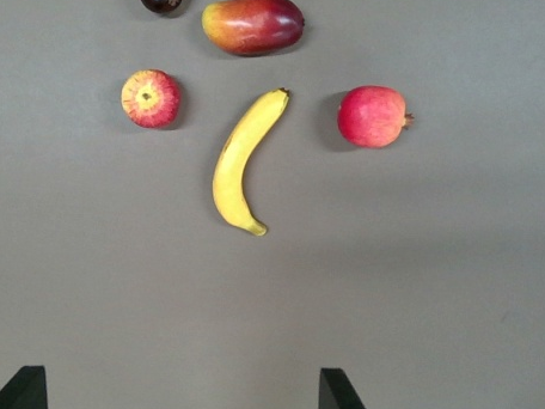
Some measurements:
Operator: Planning a pinch grasp on the pinkish fruit at (151, 97): how wide is it?
Robot: 7.1 cm.
Operator: The pinkish-red fruit at (373, 118) less wide than 5.5 cm?
Robot: Nope.
